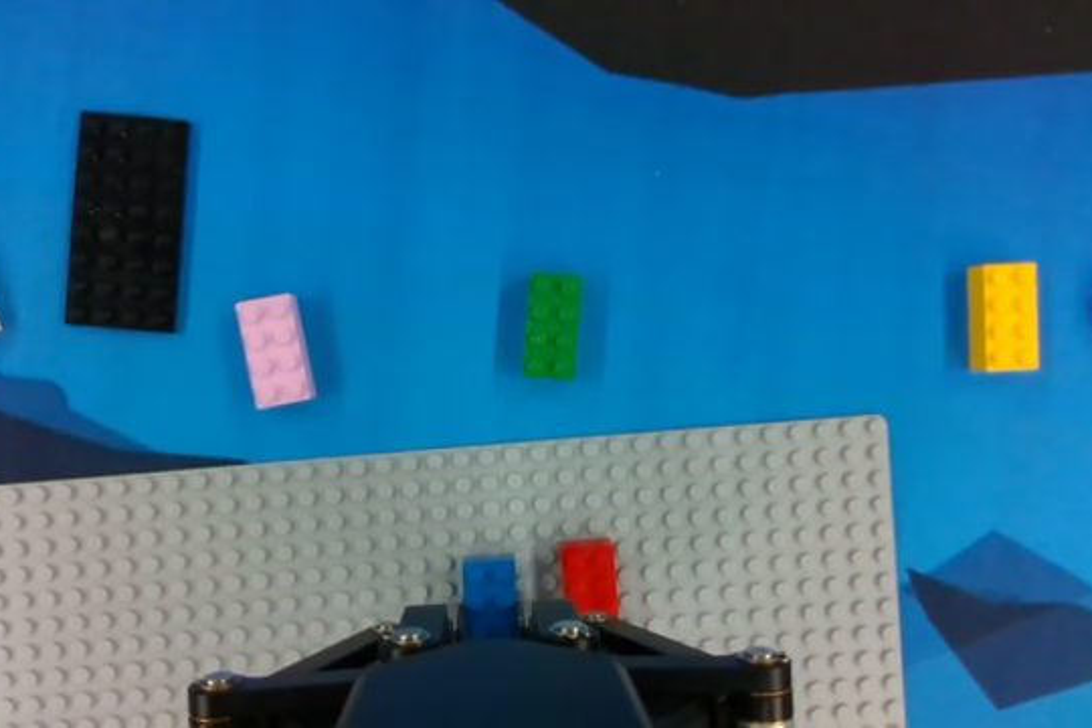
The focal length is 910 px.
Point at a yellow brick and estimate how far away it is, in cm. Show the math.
Pixel: (1002, 284)
Edges: (1004, 263), (1004, 371)
Size in pixels = 371 − 263 = 108 px
Physical size ≈ 3.2 cm
Distance = focal length × physical size / size in pixels = 910 × 3.2 / 108 = 27.0 cm
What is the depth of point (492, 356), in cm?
28.0
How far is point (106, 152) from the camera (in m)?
0.27
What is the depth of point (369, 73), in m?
0.28
